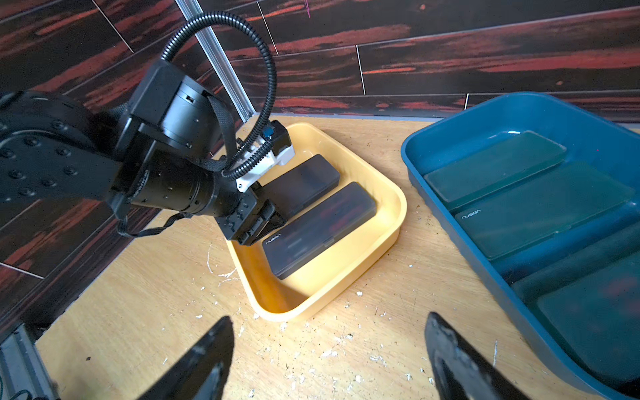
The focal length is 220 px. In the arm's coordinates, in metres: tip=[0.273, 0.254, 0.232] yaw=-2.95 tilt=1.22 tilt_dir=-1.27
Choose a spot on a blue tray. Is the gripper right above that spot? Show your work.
Blue tray: pixel (450, 139)
Going straight down, the gripper lands at: (382, 385)
Error right in the picture ~ 0.174 m
Error up in the picture ~ 0.318 m
Picture right, in the arm's axes = (cos(yaw), sin(yaw)) = (cos(-2.95), sin(-2.95)) = (-0.982, -0.190)
Picture up, in the arm's axes = (-sin(yaw), cos(yaw)) = (0.190, -0.982)
Move = error right * picture right + error up * picture up = 0.174 * (-0.982, -0.190) + 0.318 * (0.190, -0.982) = (-0.110, -0.345) m
Goal = tip + move = (0.273, 0.254) + (-0.110, -0.345) = (0.163, -0.091) m
Length of the move = sqrt((-0.110)**2 + (-0.345)**2) = 0.362 m
Lined up (within 0.02 m)? 0.362 >= 0.02, so no
